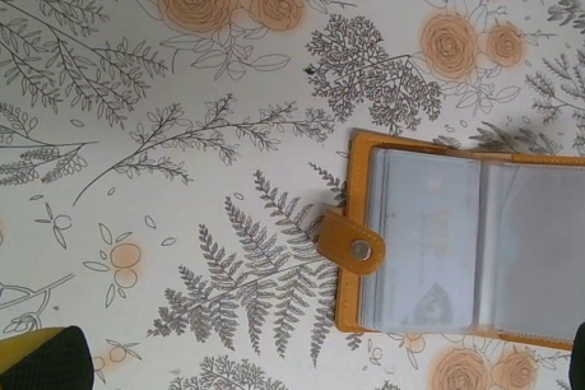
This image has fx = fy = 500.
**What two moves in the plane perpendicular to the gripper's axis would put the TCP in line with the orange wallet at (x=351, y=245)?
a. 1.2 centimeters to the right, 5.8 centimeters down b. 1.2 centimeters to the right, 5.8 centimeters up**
a.

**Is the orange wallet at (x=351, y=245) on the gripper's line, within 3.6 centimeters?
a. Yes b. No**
b.

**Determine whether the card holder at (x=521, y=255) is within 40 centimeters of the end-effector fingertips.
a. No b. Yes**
b.

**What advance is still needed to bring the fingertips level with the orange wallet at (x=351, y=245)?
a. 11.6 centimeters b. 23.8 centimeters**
a.

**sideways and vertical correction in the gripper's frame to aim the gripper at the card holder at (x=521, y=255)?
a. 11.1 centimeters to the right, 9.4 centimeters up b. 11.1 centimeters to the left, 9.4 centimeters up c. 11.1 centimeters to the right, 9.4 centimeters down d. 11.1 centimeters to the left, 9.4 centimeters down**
c.

